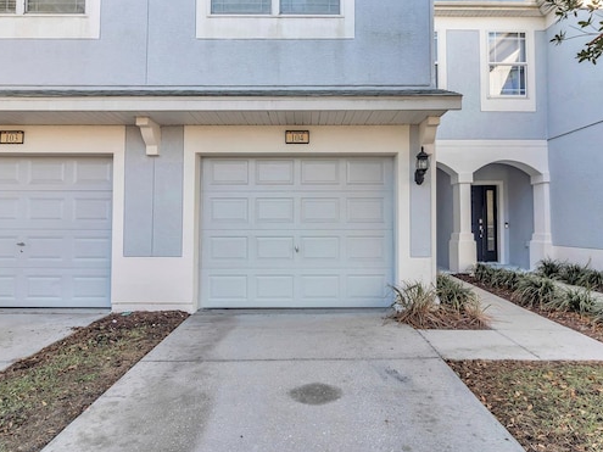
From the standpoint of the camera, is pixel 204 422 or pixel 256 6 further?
pixel 256 6

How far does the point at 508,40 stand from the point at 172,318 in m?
10.5

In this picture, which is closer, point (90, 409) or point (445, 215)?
point (90, 409)

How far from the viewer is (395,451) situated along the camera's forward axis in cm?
255

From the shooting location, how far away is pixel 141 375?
380 cm

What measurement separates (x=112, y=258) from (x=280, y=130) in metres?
3.24

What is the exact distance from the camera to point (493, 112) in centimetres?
999

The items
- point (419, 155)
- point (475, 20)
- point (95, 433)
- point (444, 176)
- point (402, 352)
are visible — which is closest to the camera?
point (95, 433)

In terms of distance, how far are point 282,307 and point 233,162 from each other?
8.06ft

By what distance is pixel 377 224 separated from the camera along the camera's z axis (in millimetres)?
6206

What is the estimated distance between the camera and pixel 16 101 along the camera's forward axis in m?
5.23

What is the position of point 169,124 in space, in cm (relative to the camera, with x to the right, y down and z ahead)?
(-199, -155, 594)

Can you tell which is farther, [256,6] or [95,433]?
[256,6]

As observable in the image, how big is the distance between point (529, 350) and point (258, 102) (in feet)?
14.8

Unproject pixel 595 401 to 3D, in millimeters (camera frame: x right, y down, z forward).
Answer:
(2418, 1440, 3142)

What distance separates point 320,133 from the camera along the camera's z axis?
5.96 metres

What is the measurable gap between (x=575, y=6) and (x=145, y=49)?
5.51m

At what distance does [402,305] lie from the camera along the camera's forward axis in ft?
18.8

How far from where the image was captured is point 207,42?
19.3 feet

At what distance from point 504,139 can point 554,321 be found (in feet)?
19.3

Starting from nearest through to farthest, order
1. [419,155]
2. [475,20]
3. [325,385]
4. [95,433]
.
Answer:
[95,433], [325,385], [419,155], [475,20]

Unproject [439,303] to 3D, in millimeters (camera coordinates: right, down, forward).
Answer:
(2056, 1154, 5731)

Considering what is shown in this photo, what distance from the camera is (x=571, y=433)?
2.71 meters
